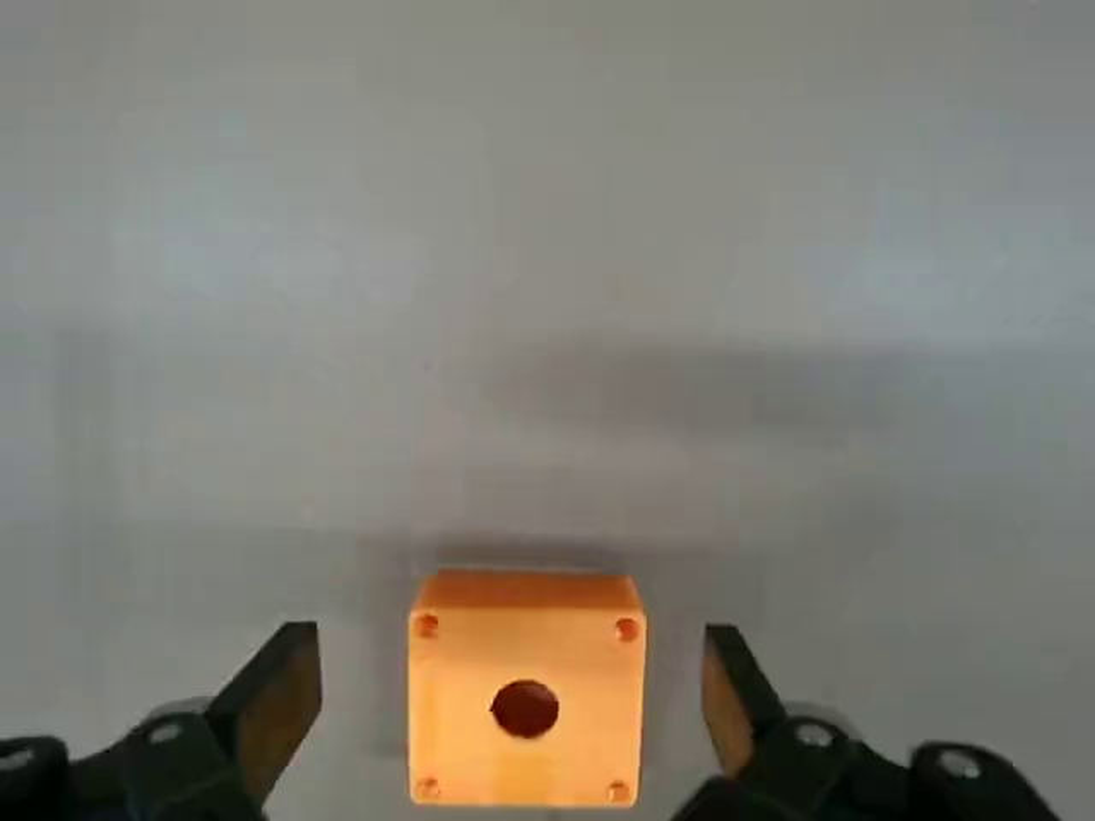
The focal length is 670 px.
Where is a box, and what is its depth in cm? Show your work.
Location: (524, 712)
Opposite edges: (410, 687), (643, 690)
Span in the image = √((643 − 410)² + (690 − 687)²) = 233 px
Physical span ≈ 7.5 cm
Depth = focal length × physical span / span in the image = 670 × 7.5 / 233 = 21.6 cm
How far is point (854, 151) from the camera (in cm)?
22.4
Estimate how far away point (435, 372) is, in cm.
22.9
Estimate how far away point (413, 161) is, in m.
0.219
